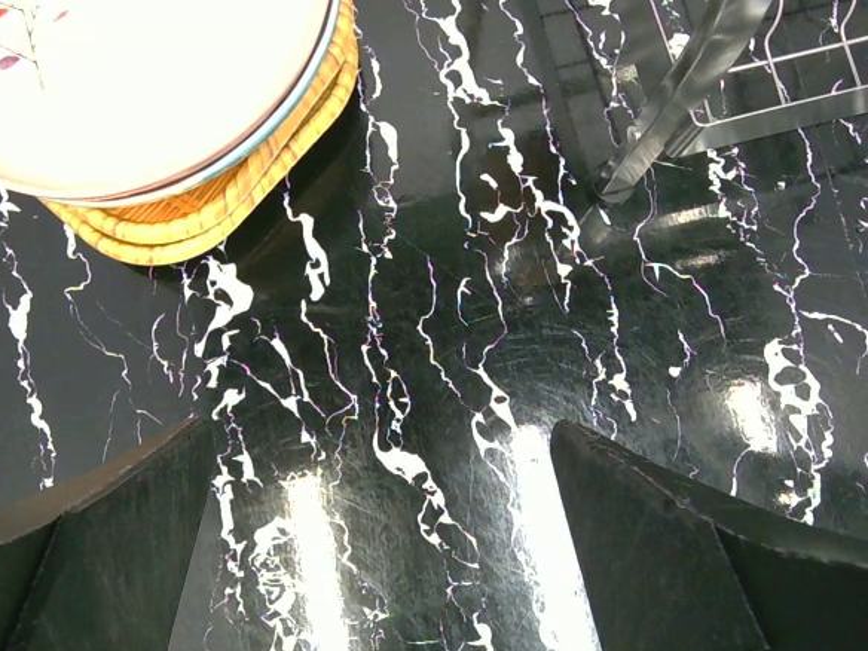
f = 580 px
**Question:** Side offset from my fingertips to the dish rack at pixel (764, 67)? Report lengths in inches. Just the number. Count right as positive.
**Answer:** 8.6

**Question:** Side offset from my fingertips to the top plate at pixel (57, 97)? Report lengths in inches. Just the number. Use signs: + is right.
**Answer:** -6.0

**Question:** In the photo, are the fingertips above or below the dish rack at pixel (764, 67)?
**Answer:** below

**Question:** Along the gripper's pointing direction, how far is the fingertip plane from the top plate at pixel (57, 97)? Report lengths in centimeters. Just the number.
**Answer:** 17.7

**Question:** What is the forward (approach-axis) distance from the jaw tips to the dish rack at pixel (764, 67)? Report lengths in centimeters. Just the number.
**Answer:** 27.1

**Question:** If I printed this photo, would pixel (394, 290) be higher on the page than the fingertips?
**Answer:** yes

